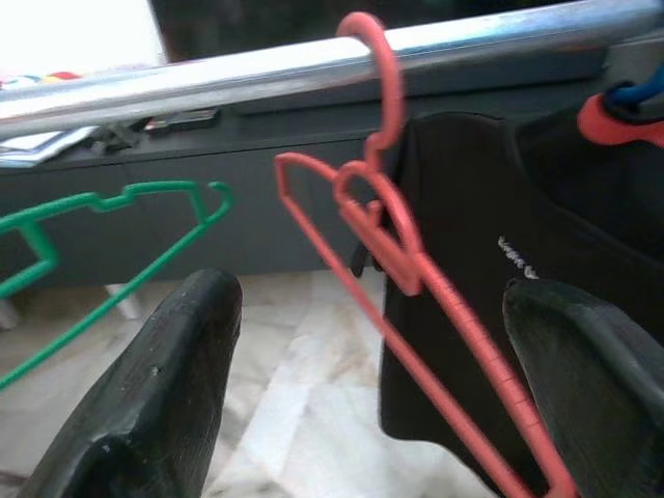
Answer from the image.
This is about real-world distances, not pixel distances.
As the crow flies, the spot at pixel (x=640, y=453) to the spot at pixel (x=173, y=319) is 7.5cm.
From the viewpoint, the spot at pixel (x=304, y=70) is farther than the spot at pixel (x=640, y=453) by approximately 11.0cm.
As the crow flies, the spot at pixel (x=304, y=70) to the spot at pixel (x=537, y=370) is 14.0cm.
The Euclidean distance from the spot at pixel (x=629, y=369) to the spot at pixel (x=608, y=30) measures 16.3cm.
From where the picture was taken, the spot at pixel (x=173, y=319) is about 7.3cm away.
